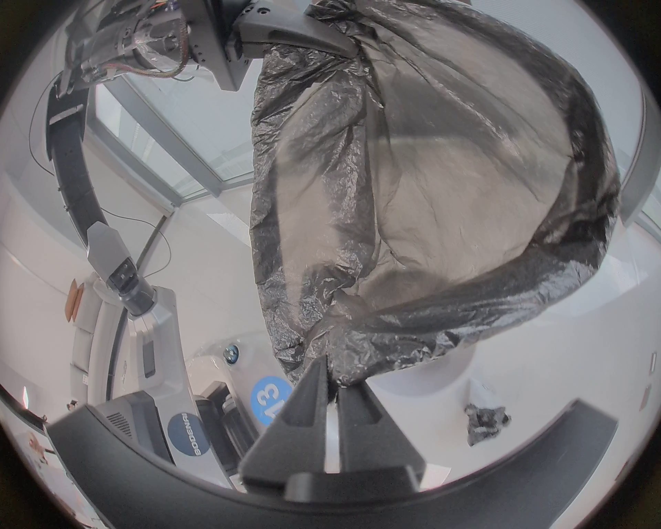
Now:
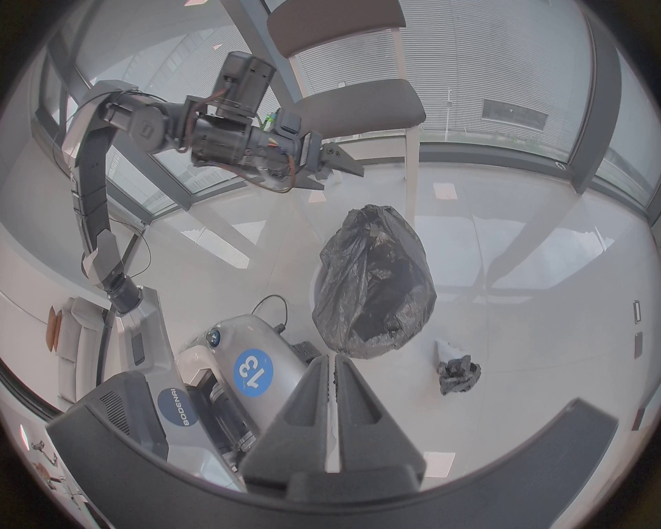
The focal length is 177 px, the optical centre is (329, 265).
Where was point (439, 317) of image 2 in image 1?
[478, 353]
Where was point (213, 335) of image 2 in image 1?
[230, 351]
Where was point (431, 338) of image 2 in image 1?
[466, 376]
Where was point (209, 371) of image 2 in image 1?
[223, 384]
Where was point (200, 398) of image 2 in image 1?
[211, 411]
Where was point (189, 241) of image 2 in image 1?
[216, 229]
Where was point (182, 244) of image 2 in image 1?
[209, 231]
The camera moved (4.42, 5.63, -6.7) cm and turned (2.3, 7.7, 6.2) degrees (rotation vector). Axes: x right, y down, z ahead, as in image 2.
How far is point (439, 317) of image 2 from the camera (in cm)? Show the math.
Match in image 1: (478, 353)
Lens distortion: too large to triangulate
Depth by eye ≈ 47.2 cm
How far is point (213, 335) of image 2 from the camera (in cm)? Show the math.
Match in image 1: (230, 351)
Lens distortion: too large to triangulate
Depth by eye ≈ 36.2 cm
